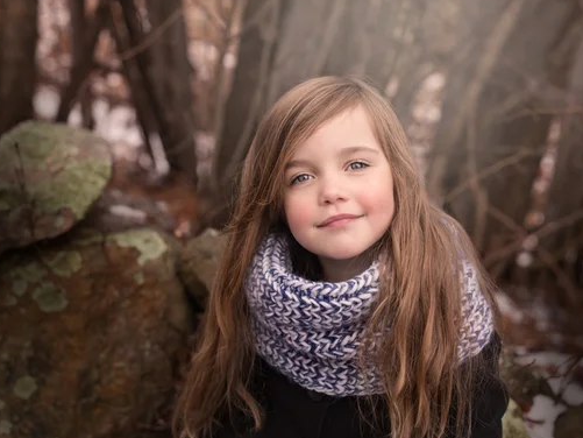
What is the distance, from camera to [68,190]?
2.10m

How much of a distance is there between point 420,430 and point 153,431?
3.83 ft

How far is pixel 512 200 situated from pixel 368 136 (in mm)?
2400

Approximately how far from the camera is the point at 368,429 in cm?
154

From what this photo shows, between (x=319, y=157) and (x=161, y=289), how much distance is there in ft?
3.59

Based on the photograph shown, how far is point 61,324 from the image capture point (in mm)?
2107

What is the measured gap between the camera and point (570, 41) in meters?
3.21

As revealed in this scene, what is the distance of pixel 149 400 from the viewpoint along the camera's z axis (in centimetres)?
219

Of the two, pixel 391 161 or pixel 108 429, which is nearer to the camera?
pixel 391 161

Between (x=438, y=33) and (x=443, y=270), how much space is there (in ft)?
5.91

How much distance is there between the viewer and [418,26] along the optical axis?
2784mm

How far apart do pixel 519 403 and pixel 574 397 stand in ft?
0.68

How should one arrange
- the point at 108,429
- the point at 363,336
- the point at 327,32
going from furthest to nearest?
the point at 327,32, the point at 108,429, the point at 363,336

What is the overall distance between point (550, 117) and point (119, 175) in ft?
8.29

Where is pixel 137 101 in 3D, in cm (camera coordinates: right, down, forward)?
(-91, -69, 346)

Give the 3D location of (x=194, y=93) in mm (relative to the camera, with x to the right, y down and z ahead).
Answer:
(-577, -748, 3478)

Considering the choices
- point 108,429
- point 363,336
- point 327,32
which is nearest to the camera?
point 363,336

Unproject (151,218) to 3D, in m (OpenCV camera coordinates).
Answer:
(-0.60, 0.00, 2.48)

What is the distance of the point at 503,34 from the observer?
2.79 metres

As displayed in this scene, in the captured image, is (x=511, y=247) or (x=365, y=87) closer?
(x=365, y=87)

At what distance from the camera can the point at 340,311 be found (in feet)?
4.33

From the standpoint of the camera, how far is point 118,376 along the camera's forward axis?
213 centimetres

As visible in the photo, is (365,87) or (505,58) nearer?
(365,87)
